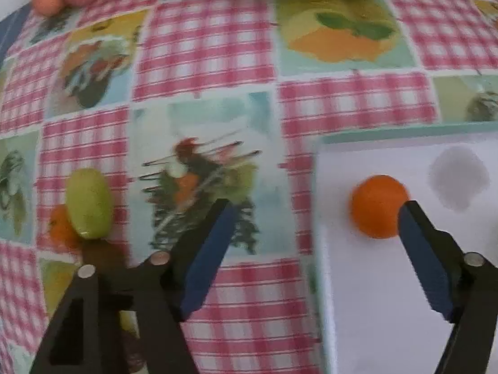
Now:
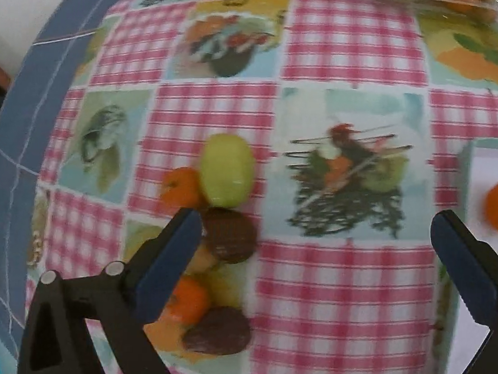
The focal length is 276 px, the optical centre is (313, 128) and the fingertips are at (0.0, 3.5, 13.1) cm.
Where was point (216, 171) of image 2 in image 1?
[78, 206]
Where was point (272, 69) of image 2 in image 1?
[125, 92]
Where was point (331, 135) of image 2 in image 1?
[176, 152]
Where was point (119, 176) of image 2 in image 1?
[27, 219]
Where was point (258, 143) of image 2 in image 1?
[117, 170]
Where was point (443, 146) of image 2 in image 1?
[297, 146]
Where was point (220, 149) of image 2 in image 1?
[79, 184]
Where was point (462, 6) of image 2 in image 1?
out of view
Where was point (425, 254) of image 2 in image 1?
[289, 267]
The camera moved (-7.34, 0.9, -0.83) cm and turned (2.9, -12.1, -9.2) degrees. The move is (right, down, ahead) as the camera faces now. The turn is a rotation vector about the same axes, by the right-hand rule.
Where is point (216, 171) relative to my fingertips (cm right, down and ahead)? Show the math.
Match in image 1: (78, 206)
Lens distortion: too large to triangulate
Estimated depth ≈ 16.4 cm
Right of the camera ≈ -6.1 cm
Down from the camera ≈ 2.7 cm
Offset = (right, down, depth) − fingertips = (-6.1, 2.7, 16.4) − (0.0, 3.5, 13.1) = (-6.1, -0.8, 3.3) cm
Between the fingers? no
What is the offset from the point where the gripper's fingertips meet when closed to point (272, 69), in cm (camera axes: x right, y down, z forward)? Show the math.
Match in image 1: (125, 92)
Lens distortion: too large to triangulate
Estimated depth ≈ 23.1 cm
Right of the camera ≈ -3.6 cm
Down from the camera ≈ -5.1 cm
Offset = (right, down, depth) − fingertips = (-3.6, -5.1, 23.1) − (0.0, 3.5, 13.1) = (-3.6, -8.6, 10.0) cm
Between the fingers? no
